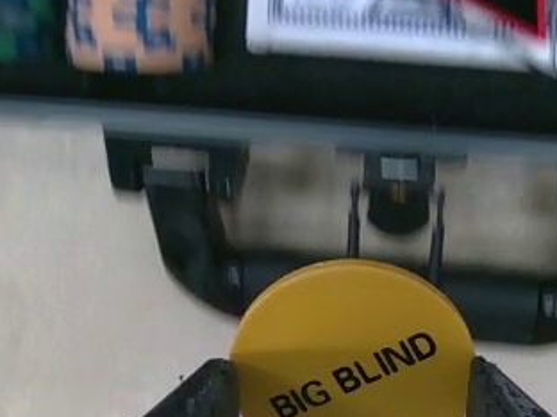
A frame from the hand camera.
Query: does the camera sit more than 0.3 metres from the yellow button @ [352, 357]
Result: No
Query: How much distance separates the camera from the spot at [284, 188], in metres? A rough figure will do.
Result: 0.24
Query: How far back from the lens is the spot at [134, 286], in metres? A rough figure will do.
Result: 0.26
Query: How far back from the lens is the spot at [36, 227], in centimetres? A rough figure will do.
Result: 27
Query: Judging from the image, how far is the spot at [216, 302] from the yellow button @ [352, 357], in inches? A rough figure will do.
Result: 4
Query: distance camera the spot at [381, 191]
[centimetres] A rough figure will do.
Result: 22
